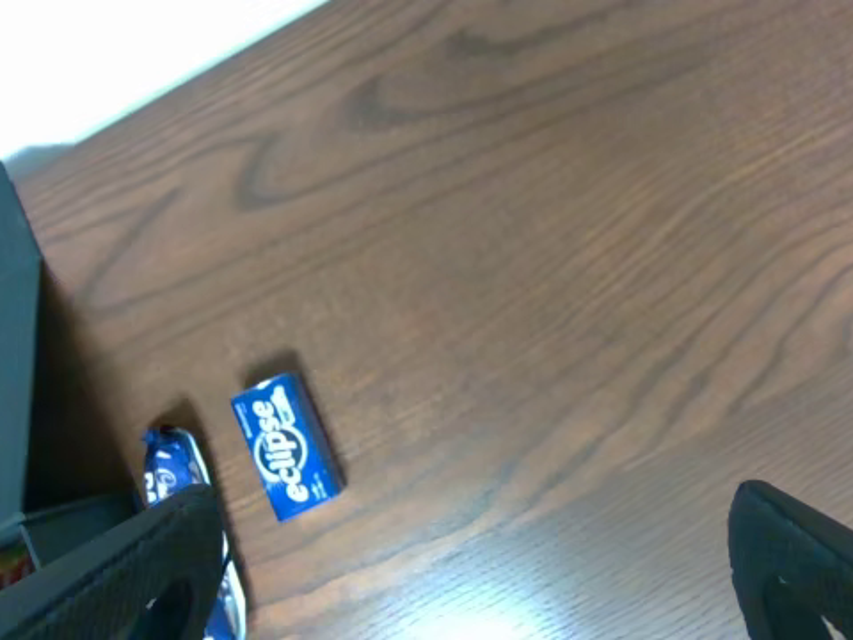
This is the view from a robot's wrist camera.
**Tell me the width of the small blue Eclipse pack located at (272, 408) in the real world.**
Approx. 4.2 centimetres.

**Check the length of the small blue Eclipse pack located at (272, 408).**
Approx. 7.6 centimetres.

